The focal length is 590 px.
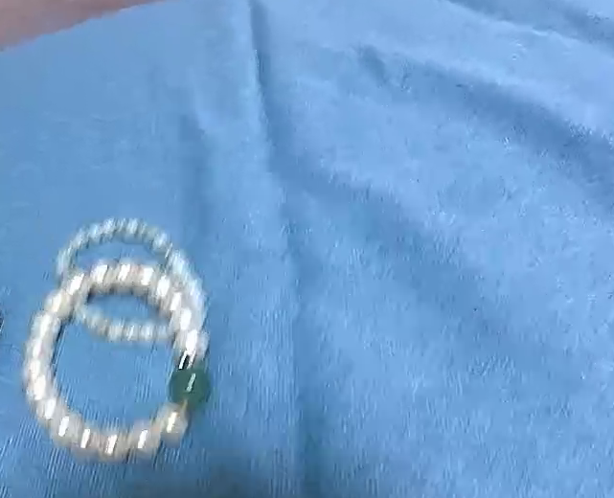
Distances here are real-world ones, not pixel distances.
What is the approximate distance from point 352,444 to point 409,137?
5.30 inches

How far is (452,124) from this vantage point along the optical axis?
9.36 inches

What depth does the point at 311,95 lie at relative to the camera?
0.878 ft

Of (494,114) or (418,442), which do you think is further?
(494,114)

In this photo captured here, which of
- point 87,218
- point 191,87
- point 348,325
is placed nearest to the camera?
point 348,325

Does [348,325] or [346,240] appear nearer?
[348,325]

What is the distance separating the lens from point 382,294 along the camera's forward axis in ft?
0.59

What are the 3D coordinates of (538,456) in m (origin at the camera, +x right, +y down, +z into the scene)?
(0.061, 0.048, 0.134)

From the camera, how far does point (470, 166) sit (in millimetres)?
217

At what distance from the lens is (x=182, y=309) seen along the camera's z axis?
0.18 metres

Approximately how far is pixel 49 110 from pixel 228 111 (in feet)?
0.39

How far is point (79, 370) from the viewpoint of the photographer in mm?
172

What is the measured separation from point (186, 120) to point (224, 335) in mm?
133

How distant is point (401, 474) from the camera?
13.6cm

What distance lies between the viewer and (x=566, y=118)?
0.23 metres

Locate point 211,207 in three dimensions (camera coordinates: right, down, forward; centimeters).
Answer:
(-3.5, -1.6, 22.0)

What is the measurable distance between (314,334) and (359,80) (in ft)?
0.48

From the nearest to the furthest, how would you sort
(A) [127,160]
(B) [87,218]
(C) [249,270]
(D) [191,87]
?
(C) [249,270] < (B) [87,218] < (A) [127,160] < (D) [191,87]

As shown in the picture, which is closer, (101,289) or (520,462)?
(520,462)

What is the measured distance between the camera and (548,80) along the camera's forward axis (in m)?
0.25

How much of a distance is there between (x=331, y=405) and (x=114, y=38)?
322mm

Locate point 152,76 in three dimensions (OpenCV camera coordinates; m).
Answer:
(-0.081, -0.100, 0.314)

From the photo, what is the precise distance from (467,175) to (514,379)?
0.09 m
